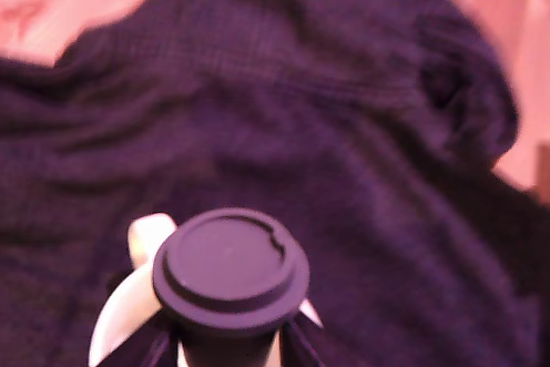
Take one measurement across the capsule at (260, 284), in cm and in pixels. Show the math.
Real size ≈ 3.4 cm
Edges: (174, 323), (308, 263)
Size in the image = √((308 − 174)² + (323 − 263)²) = 147 px
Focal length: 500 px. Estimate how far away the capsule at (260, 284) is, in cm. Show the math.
Distance = focal length × real size ÷ size in the image = 500 × 3.4 ÷ 147 = 11.6 cm
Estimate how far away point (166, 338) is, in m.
0.107
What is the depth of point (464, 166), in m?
0.289
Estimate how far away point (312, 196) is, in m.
0.278
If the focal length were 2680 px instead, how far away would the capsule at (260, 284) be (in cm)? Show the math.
Distance = focal length × real size ÷ size in the image = 2680 × 3.4 ÷ 147 = 62.0 cm
